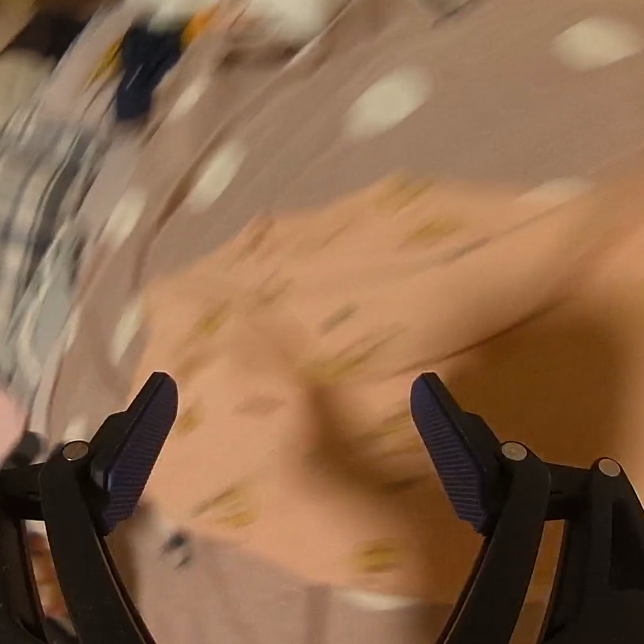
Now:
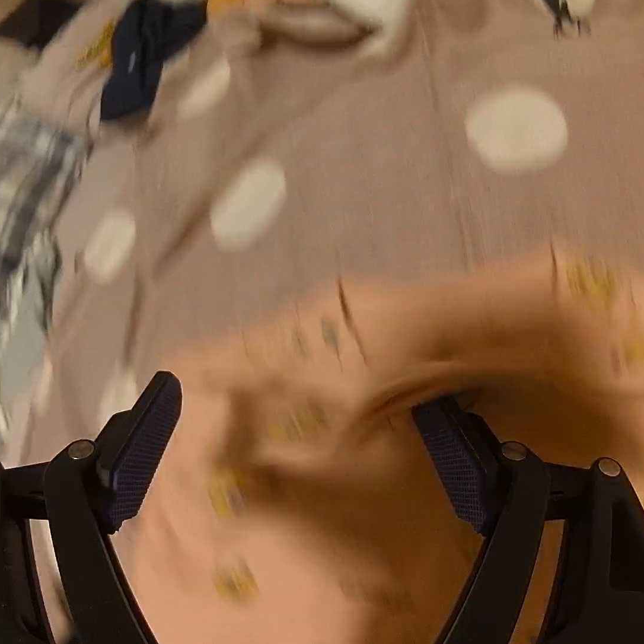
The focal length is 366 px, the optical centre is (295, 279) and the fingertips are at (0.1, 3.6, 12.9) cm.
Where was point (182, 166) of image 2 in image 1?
[170, 159]
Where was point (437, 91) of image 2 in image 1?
[335, 89]
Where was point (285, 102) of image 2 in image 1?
[240, 105]
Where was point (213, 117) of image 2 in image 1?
[191, 120]
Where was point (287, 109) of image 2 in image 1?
[240, 110]
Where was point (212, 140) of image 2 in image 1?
[190, 137]
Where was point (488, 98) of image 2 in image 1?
[368, 90]
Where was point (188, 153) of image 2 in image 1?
[173, 148]
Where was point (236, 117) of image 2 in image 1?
[208, 118]
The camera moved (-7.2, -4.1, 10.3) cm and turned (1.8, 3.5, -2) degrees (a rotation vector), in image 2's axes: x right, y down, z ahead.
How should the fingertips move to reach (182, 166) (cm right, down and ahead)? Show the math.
Match in image 1: (170, 159)
Lens distortion: too large to triangulate
Depth by eye ~ 30.0 cm
Right of the camera ~ -9.9 cm
Down from the camera ~ -9.9 cm
Offset = (right, down, depth) - fingertips = (-9.9, -9.9, 30.0) - (0.1, 3.6, 12.9) = (-10.0, -13.5, 17.1) cm
Would closing now pinch that exact spot? no
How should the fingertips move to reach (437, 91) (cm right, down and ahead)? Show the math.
Match in image 1: (335, 89)
Lens distortion: too large to triangulate
Depth by eye ~ 21.8 cm
Right of the camera ~ 9.9 cm
Down from the camera ~ -13.2 cm
Offset = (right, down, depth) - fingertips = (9.9, -13.2, 21.8) - (0.1, 3.6, 12.9) = (9.8, -16.8, 8.9) cm
Would closing now pinch that exact spot? no
